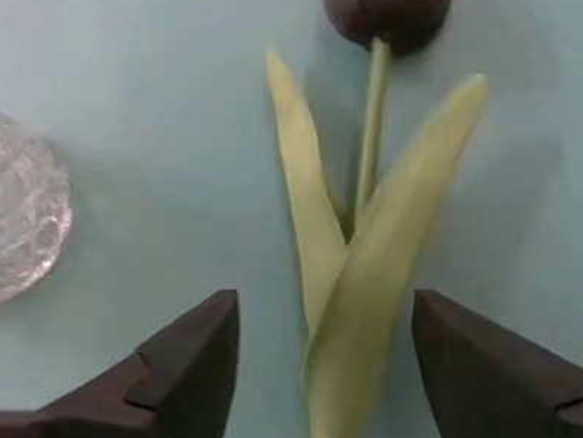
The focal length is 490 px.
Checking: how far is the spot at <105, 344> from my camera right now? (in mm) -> Roughly 133mm.
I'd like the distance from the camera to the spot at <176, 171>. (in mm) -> Roughly 141mm.
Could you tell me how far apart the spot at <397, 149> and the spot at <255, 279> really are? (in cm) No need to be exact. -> Roughly 5cm.
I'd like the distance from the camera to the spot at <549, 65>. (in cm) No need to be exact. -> Roughly 14cm.
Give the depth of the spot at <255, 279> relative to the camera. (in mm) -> Roughly 133mm.
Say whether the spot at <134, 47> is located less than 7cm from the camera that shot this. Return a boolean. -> False
